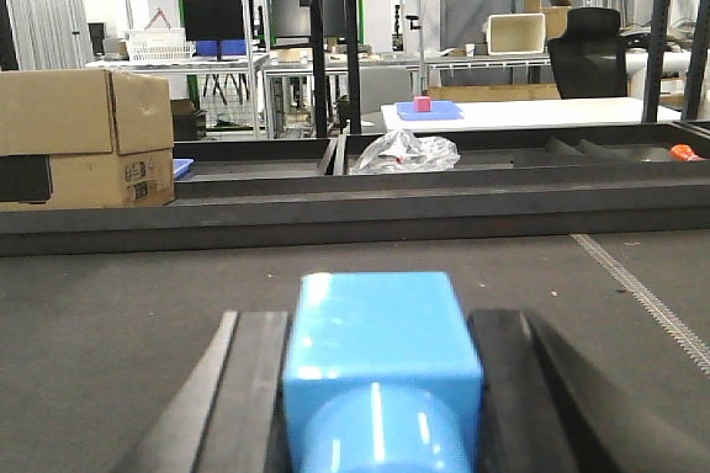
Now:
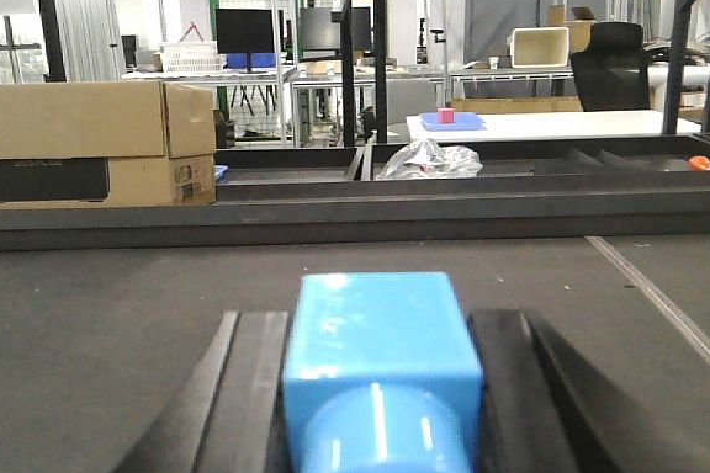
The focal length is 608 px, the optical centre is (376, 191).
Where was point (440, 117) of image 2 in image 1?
[416, 106]
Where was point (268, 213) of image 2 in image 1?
[228, 214]
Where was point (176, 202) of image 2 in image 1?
[127, 203]
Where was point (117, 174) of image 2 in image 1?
[60, 172]
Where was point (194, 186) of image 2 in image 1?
[148, 184]
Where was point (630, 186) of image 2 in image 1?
[614, 178]
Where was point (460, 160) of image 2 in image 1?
[437, 151]
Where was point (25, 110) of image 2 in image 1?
out of view
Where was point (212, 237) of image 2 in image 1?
[168, 240]
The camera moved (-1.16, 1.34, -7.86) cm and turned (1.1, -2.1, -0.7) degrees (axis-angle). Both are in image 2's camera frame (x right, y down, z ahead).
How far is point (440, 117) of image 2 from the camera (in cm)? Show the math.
Match in image 1: (416, 106)
Lens distortion: small
Without the rotation = (416, 106) rotated by (-1.1, 2.1, 0.7) degrees = (439, 118)
Shift in x = 439 − 440 = -1 px, too small to triangulate
Depth by eye ≈ 238.0 cm
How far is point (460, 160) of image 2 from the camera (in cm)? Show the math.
Match in image 1: (437, 151)
Lens distortion: small
Without the rotation = (437, 151) rotated by (-1.1, 2.1, 0.7) degrees = (460, 163)
Shift in y = 163 − 160 = 3 px, too small to triangulate
Depth by eye ≈ 172.9 cm
